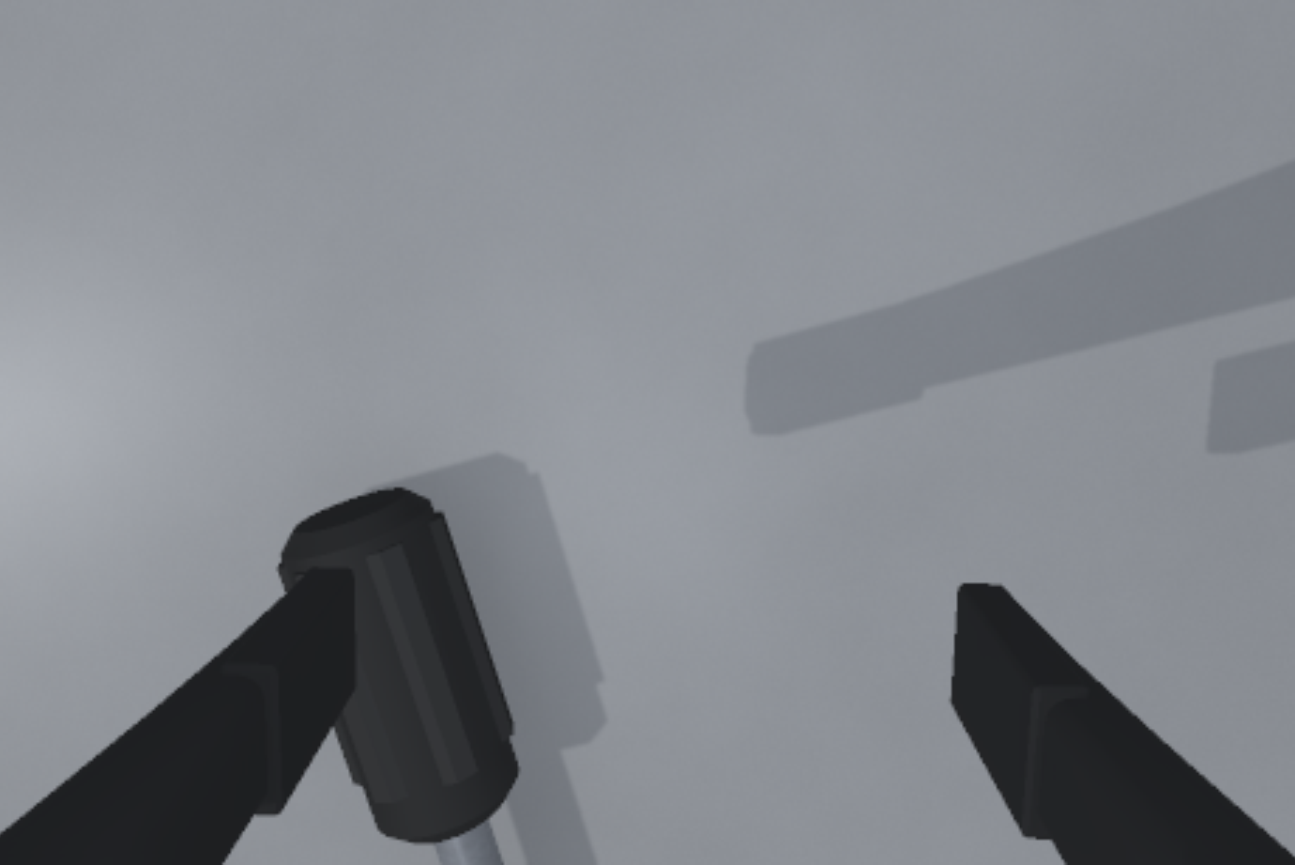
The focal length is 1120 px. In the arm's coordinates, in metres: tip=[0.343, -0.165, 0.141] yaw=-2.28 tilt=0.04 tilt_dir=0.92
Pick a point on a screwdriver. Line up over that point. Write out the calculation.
Screwdriver: pixel (415, 674)
Where the gripper would land: (671, 483)
Error right in the picture: about -0.037 m
Error up in the picture: about -0.024 m
Picture right, in the arm's axes = (cos(yaw), sin(yaw)) = (cos(-2.28), sin(-2.28)) = (-0.651, -0.759)
Picture up, in the arm's axes = (-sin(yaw), cos(yaw)) = (0.759, -0.651)
Move = error right * picture right + error up * picture up = -0.037 * (-0.651, -0.759) + (-0.024) * (0.759, -0.651) = (0.006, 0.044) m
New position = tip + move = (0.343, -0.165) + (0.006, 0.044) = (0.349, -0.121) m
Length of the move = sqrt(0.006^2 + 0.044^2) = 0.044 m
Lined up to begin with (within 0.02 m)? 0.044 >= 0.02, so no
